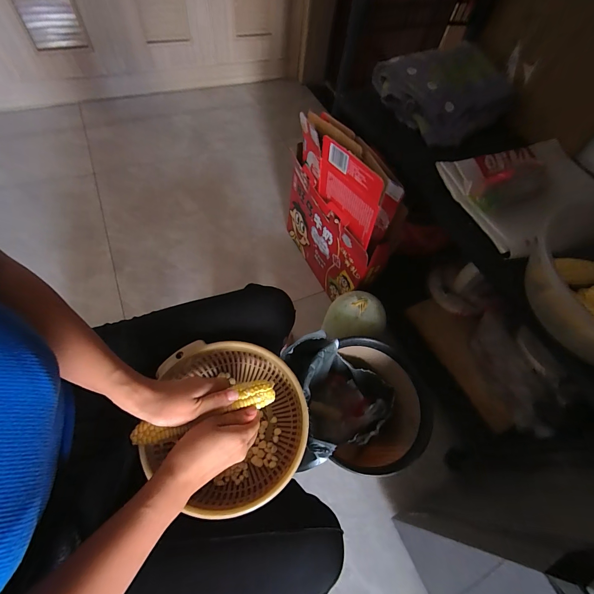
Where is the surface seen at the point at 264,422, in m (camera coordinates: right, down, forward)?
(-0.050, 0.189, 0.454)

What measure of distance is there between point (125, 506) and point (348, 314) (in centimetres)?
53.3

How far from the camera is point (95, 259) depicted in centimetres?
96.6

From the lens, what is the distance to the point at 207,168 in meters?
1.320

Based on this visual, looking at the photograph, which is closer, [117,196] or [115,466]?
[115,466]

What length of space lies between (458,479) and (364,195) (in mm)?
744

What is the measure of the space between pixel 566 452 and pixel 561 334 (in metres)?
0.240

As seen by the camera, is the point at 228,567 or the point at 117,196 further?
the point at 117,196

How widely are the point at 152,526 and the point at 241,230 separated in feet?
3.209

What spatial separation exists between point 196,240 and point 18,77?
3.450 feet

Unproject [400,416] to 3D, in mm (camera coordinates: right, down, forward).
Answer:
(227, 260, 656)

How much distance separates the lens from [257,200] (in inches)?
49.92

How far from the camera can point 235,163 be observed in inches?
53.31

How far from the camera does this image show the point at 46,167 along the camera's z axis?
1234 mm

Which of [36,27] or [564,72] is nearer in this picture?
[564,72]

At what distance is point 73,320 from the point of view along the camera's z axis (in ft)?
1.042

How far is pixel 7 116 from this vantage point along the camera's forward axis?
4.143 ft

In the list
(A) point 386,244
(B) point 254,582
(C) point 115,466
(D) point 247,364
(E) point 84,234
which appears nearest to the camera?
(B) point 254,582

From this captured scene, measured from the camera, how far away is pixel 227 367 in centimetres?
48.2

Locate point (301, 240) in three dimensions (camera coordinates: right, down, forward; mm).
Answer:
(17, -194, 1022)

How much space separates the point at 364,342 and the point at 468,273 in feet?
1.161

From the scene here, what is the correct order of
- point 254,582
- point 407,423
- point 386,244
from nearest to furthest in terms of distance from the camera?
point 254,582 → point 407,423 → point 386,244

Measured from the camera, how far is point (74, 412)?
0.338m
